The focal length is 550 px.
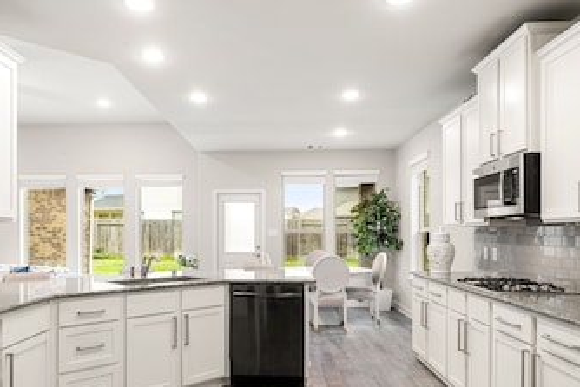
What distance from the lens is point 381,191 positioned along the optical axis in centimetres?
887

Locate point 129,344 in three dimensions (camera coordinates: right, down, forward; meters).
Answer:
(-1.07, 1.01, 3.51)

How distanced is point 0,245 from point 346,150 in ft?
18.9

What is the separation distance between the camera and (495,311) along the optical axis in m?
3.23

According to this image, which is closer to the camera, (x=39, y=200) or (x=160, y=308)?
(x=160, y=308)

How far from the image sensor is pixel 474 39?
4.05 metres

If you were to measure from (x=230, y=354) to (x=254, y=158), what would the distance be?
5.25 m

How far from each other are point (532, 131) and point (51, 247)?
742cm

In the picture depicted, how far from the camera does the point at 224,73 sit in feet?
15.7

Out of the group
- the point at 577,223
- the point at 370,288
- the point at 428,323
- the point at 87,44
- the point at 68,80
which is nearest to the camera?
the point at 577,223

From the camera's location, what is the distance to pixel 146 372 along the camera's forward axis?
11.8 feet

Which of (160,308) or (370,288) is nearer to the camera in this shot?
(160,308)

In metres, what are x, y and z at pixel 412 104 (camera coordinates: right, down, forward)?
(1.32, -0.95, 6.10)

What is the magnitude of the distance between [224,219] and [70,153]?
105 inches

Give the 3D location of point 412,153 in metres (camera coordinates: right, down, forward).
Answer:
(1.76, -0.56, 8.09)

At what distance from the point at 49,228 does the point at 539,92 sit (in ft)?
24.5

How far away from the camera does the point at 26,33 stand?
3766 mm

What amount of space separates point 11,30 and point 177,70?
1349mm

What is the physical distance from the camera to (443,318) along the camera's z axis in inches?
167

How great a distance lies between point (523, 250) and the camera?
4.23m

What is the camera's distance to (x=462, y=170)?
4.71 metres

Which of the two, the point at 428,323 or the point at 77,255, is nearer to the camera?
the point at 428,323

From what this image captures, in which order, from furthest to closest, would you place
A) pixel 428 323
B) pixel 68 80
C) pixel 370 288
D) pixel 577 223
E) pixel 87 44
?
pixel 370 288
pixel 68 80
pixel 428 323
pixel 87 44
pixel 577 223
